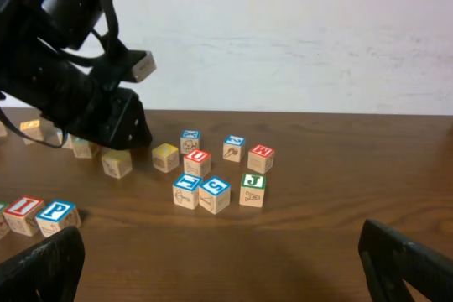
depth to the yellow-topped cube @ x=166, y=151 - 0.411 meters.
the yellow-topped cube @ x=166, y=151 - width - 0.038 meters.
